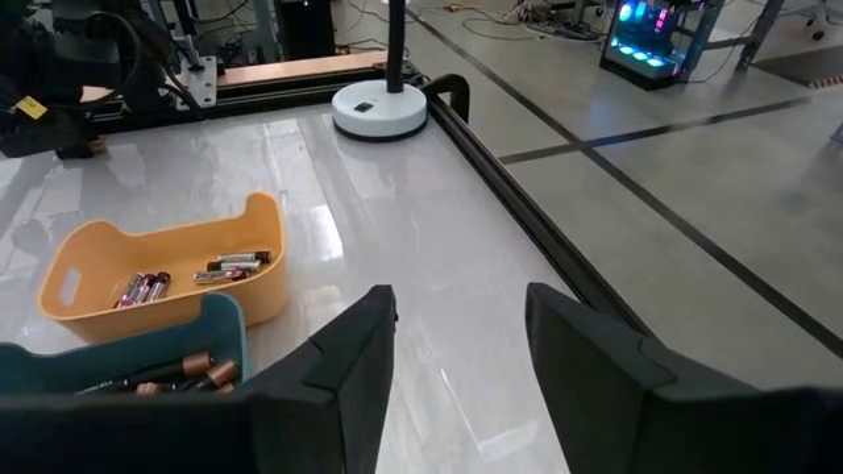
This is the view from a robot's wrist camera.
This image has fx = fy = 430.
<question>For moving the dark teal tray at (66, 373) to the orange tray at (100, 256), state the direction in the image: up or down.</question>
<answer>Up</answer>
<question>The dark teal tray at (66, 373) left or right of gripper?</question>
<answer>Left</answer>
<question>Which horizontal side of the orange tray at (100, 256) does the robot's hand occupy in the photo?</question>
<answer>Right</answer>
